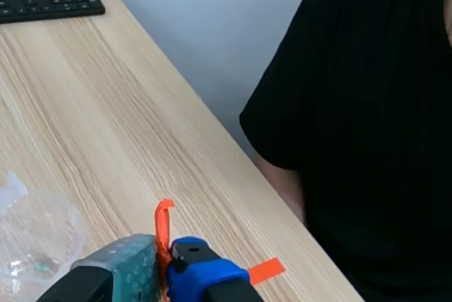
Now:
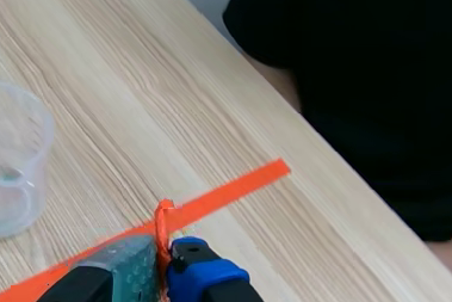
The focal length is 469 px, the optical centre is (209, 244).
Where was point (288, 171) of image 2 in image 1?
[282, 270]
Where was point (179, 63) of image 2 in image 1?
[196, 167]
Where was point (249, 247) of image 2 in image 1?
out of view
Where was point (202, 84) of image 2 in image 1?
[213, 186]
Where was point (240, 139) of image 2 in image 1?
[242, 238]
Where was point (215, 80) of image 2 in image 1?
[225, 183]
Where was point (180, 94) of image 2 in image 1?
[194, 195]
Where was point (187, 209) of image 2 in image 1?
hidden
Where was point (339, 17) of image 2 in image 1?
[335, 140]
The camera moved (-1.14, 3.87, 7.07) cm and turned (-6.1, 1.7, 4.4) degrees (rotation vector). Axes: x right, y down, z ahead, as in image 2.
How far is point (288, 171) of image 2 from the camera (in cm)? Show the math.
Match in image 1: (282, 270)
Lens distortion: small
With the camera's turn undone = (282, 270) rotated by (6.1, -1.7, -4.4) degrees = (268, 215)
Shift in y = 215 - 171 = 44 px
Pixels from centre = 215 - 244 = -29 px
Depth = (focal length * move down - pixels from centre * move ahead) / shift = (469 * 3.87 - (-29) * 7.07) / 44 = (1815.03 - (-205.03)) / 44 = 2020.06 / 44 = 45.9 cm
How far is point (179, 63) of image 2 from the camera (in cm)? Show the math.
Match in image 1: (196, 167)
Lens distortion: small
With the camera's turn undone = (196, 167) rotated by (6.1, -1.7, -4.4) degrees = (174, 116)
Shift in y = 116 - 63 = 53 px
Pixels from centre = 116 - 244 = -128 px
Depth = (focal length * move down - pixels from centre * move ahead) / shift = (469 * 3.87 - (-128) * 7.07) / 53 = (1815.03 - (-904.96)) / 53 = 2719.99 / 53 = 51.3 cm
